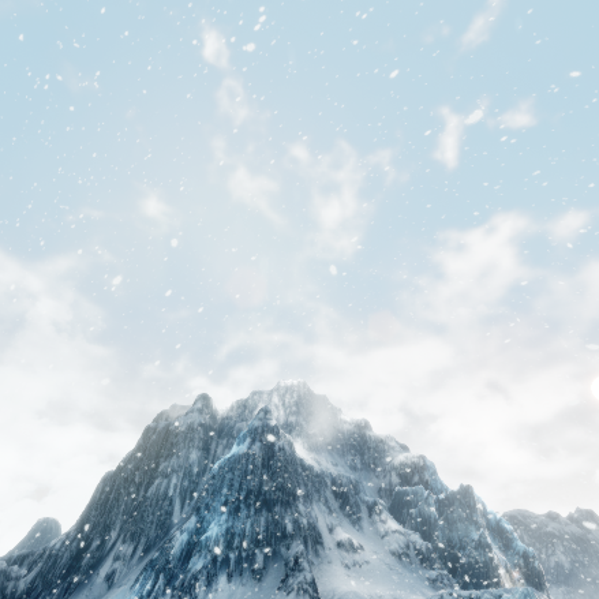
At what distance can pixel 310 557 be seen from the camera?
2758 cm

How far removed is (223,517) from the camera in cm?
2910

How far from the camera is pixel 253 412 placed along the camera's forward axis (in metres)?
49.1

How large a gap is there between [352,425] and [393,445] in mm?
5493

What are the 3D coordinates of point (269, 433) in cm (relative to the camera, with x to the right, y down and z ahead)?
(-233, 1157, 3534)

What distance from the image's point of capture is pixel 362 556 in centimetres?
2962

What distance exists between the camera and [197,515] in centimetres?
3029

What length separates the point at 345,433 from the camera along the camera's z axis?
160ft

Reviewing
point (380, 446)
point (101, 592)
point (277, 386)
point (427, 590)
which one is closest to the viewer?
point (427, 590)

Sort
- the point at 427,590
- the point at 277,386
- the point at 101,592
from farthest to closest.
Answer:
1. the point at 277,386
2. the point at 101,592
3. the point at 427,590

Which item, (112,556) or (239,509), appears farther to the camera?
(112,556)

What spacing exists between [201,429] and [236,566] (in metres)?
20.2

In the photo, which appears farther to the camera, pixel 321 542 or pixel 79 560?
pixel 79 560

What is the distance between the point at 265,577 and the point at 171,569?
6.11 m

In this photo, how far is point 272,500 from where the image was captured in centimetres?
3052

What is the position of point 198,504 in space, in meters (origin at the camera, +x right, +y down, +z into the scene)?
(-7.11, 15.21, 31.07)

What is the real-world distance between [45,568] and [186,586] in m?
17.4

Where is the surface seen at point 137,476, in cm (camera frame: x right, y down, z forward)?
(-1476, 1705, 4039)

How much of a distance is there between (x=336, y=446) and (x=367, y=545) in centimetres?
1614

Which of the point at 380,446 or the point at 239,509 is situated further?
the point at 380,446

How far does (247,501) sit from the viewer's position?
30.3 metres

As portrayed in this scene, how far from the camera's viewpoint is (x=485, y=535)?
32100mm

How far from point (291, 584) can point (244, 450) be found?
499 inches
